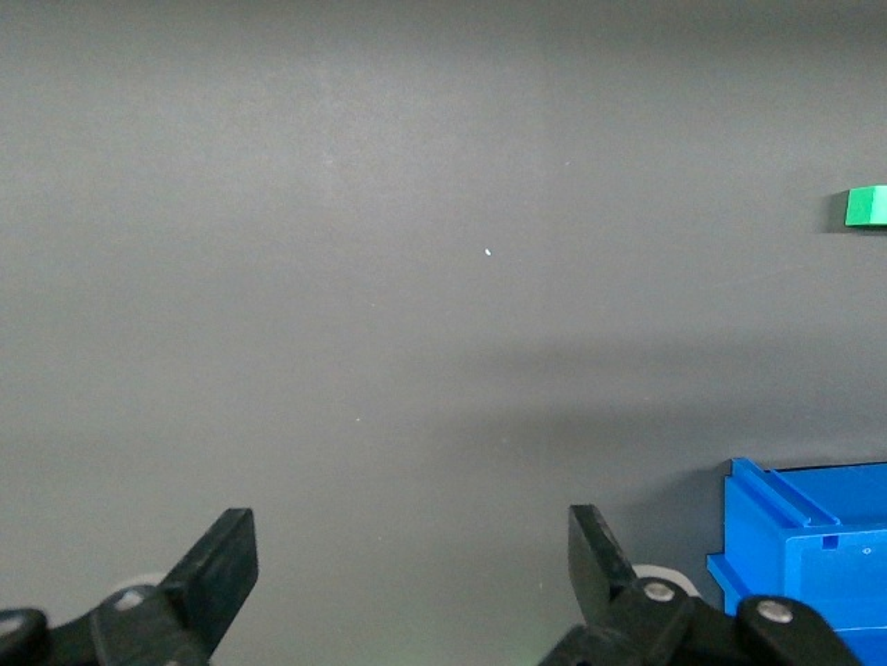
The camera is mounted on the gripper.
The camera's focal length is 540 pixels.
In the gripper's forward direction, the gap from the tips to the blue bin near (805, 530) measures 10.3 inches.
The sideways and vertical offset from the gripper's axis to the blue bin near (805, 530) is 11.9 inches to the right and 4.6 inches down.
